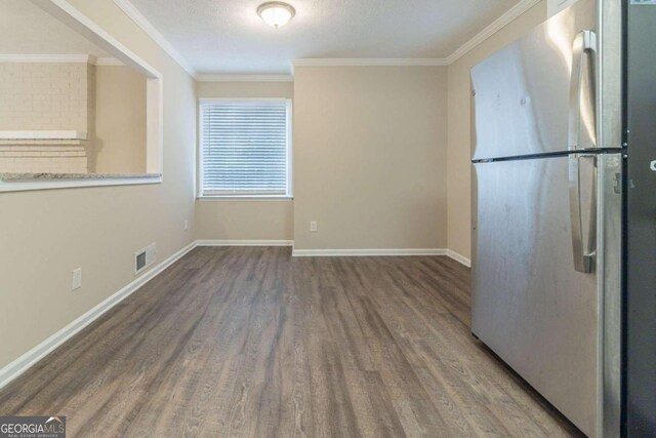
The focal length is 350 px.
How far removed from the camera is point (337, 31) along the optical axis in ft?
12.0

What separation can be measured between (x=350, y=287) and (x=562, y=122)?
91.5 inches

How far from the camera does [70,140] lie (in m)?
4.32

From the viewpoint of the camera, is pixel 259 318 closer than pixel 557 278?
No

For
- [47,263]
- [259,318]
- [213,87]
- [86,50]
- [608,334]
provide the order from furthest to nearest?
[213,87]
[86,50]
[259,318]
[47,263]
[608,334]

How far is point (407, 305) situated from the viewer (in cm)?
286

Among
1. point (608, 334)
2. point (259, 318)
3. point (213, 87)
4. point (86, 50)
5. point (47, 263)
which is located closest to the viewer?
point (608, 334)

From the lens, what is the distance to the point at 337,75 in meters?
4.60

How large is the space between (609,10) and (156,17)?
3535 mm

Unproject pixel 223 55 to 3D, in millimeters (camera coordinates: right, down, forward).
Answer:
(-1288, -2018, 4387)

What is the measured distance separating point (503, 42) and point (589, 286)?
9.91 feet

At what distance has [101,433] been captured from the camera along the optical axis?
1.39 m

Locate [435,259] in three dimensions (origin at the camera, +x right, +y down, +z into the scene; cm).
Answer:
(137, 51, 454)

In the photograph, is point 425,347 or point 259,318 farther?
point 259,318

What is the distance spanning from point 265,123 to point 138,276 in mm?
2990

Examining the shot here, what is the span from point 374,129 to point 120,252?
3.25 meters

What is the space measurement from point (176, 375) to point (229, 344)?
0.40 metres

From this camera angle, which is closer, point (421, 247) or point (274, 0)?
point (274, 0)

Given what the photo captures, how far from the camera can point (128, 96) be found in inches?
178

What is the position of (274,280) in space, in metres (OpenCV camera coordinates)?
(-0.54, 0.62, 3.57)

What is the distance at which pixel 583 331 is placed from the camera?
51.5 inches

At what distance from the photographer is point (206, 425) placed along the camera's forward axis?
1443mm

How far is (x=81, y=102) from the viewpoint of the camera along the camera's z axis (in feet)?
14.5
